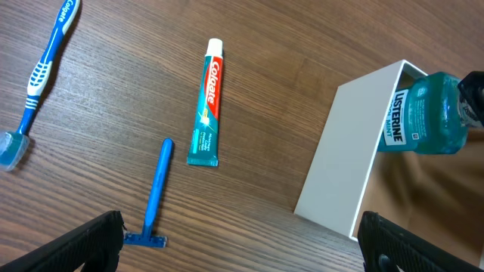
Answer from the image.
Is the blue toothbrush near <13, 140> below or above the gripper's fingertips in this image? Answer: above
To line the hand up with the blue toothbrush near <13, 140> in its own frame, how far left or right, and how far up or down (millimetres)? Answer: left 207 mm / down 28 mm
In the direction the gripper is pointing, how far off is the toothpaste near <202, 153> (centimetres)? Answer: approximately 16.4 cm
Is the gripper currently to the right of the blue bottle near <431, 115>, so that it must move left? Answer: no
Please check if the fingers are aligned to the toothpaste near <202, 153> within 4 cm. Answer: no
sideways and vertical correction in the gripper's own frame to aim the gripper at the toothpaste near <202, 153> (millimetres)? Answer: left 44 mm / down 64 mm
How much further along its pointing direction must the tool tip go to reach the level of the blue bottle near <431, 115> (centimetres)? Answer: approximately 12.8 cm
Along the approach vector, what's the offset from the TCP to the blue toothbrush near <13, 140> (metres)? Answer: approximately 0.125 m
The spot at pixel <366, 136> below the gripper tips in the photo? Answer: no
